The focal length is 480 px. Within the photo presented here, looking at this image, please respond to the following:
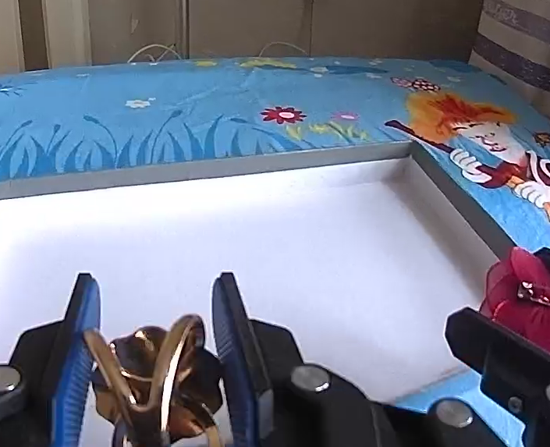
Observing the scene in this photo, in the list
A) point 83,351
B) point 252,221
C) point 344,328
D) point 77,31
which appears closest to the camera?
point 83,351

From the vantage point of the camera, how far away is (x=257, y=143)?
1.206 feet

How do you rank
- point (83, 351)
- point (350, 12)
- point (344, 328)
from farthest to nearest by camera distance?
point (350, 12) > point (344, 328) > point (83, 351)

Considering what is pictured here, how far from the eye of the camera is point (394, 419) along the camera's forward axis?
0.078m

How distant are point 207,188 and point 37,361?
0.216m

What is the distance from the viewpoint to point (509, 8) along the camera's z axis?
0.567 m

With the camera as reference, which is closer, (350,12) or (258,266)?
(258,266)

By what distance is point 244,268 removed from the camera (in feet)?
0.841

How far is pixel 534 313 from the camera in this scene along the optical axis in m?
0.139

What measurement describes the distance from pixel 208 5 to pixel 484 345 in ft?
2.521

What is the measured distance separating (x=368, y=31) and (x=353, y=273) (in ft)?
2.253

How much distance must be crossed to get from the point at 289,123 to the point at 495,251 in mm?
206

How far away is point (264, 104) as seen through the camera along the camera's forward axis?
0.425 m

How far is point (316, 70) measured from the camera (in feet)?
1.665

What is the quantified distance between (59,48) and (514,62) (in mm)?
713

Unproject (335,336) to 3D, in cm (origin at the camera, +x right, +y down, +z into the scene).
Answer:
(3.1, 5.5, 23.1)

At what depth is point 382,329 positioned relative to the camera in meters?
0.237

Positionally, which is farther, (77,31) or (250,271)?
(77,31)

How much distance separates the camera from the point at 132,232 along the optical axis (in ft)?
0.856

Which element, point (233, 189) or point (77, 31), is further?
point (77, 31)

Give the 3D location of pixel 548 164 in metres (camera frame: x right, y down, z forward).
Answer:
(0.268, -0.046, 0.410)

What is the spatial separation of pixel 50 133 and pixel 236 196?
16.8cm

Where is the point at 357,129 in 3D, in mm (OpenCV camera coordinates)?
(73, -79, 409)
